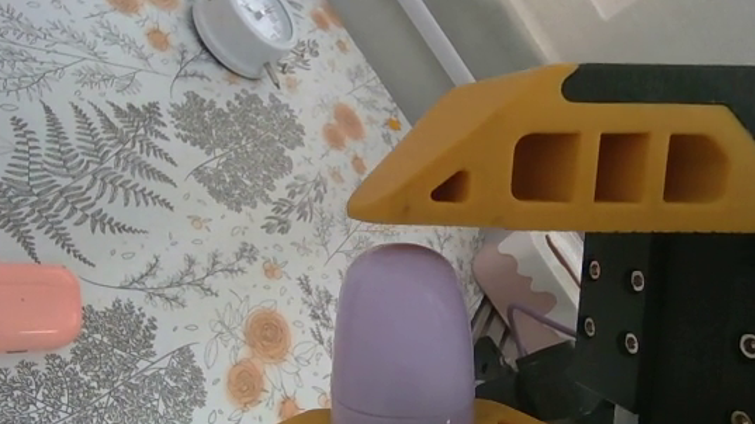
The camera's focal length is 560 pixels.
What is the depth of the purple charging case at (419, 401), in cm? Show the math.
True span ≈ 1.9 cm
Edge pixels: (332, 401), (473, 401)
Span in pixels = 473 - 332 = 141 px
Distance from the camera = focal length × true span / span in pixels = 560 × 1.9 / 141 = 7.5 cm
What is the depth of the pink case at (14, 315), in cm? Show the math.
True span ≈ 4.3 cm
Edge pixels: (14, 264), (14, 353)
Span in pixels = 353 - 264 = 89 px
Distance from the camera = focal length × true span / span in pixels = 560 × 4.3 / 89 = 27.1 cm
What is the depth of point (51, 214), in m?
0.316
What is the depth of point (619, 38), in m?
0.680
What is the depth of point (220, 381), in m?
0.349
